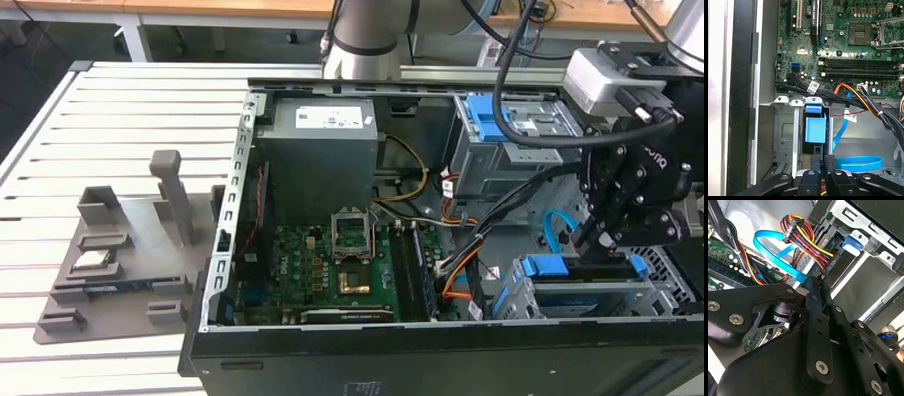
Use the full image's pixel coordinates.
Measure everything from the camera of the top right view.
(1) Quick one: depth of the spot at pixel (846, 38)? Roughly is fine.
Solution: 31 cm
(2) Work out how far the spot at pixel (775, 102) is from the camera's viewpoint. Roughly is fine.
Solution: 17 cm
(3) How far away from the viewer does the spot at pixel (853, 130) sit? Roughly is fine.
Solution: 32 cm
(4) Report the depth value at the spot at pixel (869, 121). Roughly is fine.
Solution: 32 cm
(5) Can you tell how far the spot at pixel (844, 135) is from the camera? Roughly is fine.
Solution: 32 cm
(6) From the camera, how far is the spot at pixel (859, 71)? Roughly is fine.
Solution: 30 cm
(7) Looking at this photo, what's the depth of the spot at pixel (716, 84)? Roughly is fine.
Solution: 34 cm
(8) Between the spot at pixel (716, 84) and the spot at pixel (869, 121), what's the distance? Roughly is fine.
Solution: 32 cm
